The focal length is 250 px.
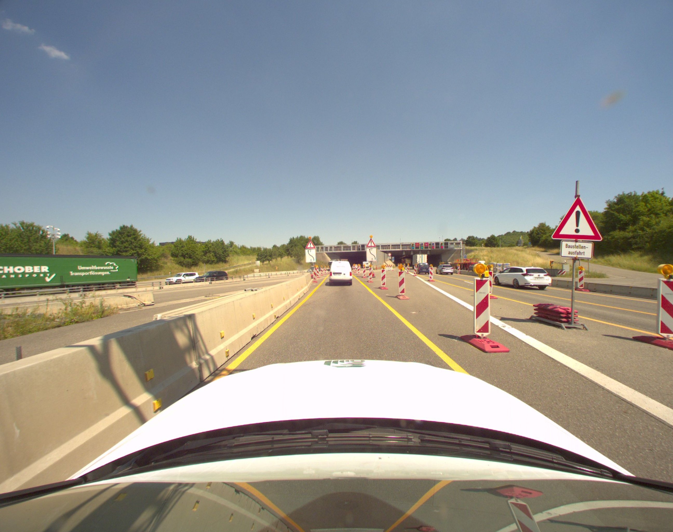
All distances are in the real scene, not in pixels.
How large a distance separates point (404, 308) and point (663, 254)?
51.5 metres

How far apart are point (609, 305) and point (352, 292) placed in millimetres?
10733

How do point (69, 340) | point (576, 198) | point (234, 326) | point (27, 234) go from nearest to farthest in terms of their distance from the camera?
1. point (234, 326)
2. point (69, 340)
3. point (576, 198)
4. point (27, 234)

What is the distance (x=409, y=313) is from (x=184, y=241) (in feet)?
250

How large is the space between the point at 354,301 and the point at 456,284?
1218cm

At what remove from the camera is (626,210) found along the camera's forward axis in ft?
154

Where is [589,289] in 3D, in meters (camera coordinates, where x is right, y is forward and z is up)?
(15.45, 15.70, -1.51)

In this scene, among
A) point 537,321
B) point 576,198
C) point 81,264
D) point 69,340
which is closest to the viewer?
point 69,340

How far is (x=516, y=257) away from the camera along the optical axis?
56.7m

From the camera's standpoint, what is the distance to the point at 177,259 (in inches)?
2478

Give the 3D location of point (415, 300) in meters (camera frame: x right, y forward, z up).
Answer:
(3.18, 10.87, -1.53)

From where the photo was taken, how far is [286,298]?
9.04m

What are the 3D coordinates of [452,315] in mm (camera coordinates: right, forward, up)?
(3332, 7540, -1507)

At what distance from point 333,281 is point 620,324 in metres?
13.6

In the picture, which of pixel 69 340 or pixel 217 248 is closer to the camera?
pixel 69 340

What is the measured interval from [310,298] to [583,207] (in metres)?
9.87

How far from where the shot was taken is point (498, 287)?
56.7ft

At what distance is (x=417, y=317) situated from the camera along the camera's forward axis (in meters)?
7.29

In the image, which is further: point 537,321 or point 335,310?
point 335,310

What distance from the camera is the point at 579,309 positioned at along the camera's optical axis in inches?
349

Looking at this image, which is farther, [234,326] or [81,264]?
[81,264]

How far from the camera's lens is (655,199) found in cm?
4522

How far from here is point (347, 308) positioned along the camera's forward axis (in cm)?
888
